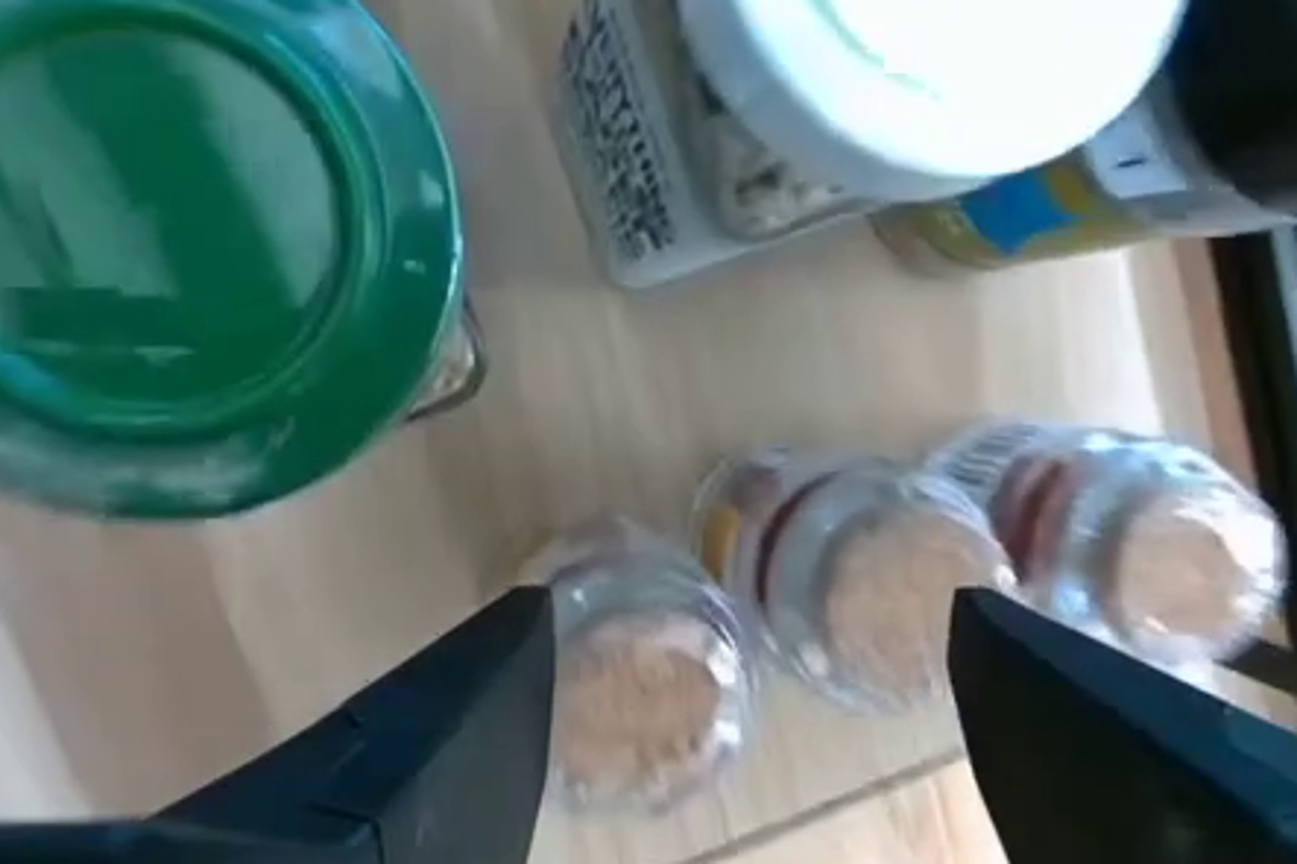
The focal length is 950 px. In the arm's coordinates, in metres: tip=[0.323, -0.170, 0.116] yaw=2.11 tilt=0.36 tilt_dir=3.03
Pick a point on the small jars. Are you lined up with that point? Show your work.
Small jars: pixel (888, 593)
Going straight down, the gripper lands at: (638, 533)
Offset right in the image ≈ 0.029 m
Offset up in the image ≈ -0.004 m
Image right, in the arm's axes = (cos(yaw), sin(yaw)) = (cos(2.11), sin(2.11)) = (-0.513, 0.858)
Image up, in the arm's axes = (-sin(yaw), cos(yaw)) = (-0.858, -0.513)
Move = offset right * image right + offset up * image up = 0.029 * (-0.513, 0.858) + (-0.004) * (-0.858, -0.513) = (-0.011, 0.027) m
Goal = tip + move = (0.323, -0.170) + (-0.011, 0.027) = (0.312, -0.143) m
Length of the move = sqrt((-0.011)^2 + 0.027^2) = 0.029 m
Lined up (within 0.02 m)? 0.029 >= 0.02, so no
